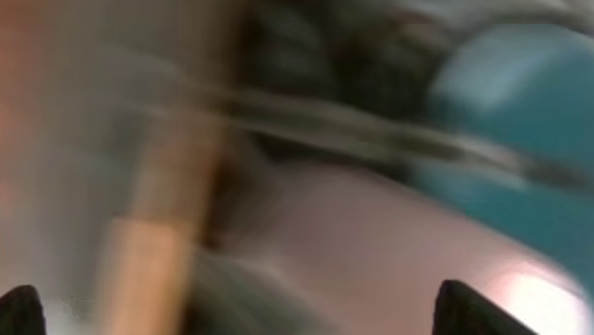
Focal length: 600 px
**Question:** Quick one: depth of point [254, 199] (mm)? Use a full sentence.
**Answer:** The camera is separated from point [254, 199] by 237 mm.

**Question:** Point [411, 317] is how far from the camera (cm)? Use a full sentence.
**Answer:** Relative to the camera, point [411, 317] sits at a depth of 18.5 cm.

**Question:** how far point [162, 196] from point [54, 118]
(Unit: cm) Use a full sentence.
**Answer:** The distance separating point [162, 196] and point [54, 118] is roughly 4.8 cm.

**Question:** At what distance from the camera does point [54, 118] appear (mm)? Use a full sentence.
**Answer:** The camera sees point [54, 118] at a depth of 193 mm.

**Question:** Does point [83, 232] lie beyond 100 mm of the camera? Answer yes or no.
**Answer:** Yes.

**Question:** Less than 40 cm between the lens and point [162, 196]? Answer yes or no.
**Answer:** Yes.

